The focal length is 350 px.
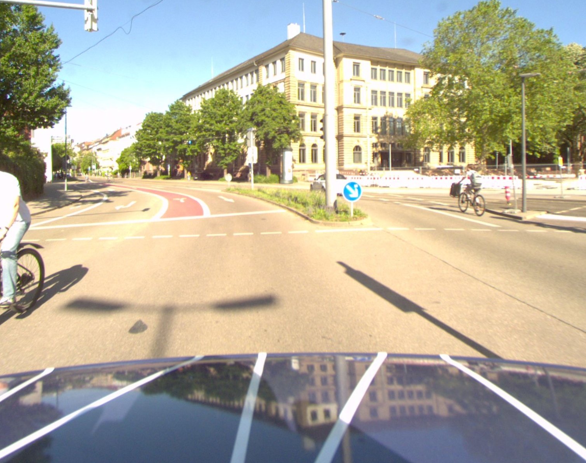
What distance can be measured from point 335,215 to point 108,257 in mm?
6470

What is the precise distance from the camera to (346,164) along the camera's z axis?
54830 mm

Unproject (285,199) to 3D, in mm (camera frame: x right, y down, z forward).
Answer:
(-445, -1593, 17320)

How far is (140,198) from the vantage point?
24.5 metres

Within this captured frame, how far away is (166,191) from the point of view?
30.4 metres

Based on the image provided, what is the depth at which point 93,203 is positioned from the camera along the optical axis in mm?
21367

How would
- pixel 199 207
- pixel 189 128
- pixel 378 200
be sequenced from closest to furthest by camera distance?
pixel 199 207 < pixel 378 200 < pixel 189 128

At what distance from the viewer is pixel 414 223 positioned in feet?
36.9

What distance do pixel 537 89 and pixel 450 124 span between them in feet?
28.5

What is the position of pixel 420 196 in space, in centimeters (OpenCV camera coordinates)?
(755, -218, 2209)

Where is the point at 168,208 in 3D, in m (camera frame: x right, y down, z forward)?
(-6.17, -1.11, 17.00)

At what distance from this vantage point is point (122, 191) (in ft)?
104

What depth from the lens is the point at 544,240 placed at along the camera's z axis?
904 cm

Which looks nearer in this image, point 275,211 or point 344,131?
point 275,211

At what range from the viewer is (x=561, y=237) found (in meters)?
9.47

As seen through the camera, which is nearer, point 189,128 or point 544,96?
point 544,96

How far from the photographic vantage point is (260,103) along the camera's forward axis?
44.6 metres

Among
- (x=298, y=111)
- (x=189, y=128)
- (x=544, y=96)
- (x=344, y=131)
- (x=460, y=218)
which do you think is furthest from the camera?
(x=189, y=128)

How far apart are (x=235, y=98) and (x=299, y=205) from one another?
137 ft

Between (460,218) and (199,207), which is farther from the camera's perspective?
(199,207)

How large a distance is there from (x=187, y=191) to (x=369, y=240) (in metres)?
25.2

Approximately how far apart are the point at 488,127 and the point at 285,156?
24641mm

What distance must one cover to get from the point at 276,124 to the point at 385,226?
3226 centimetres
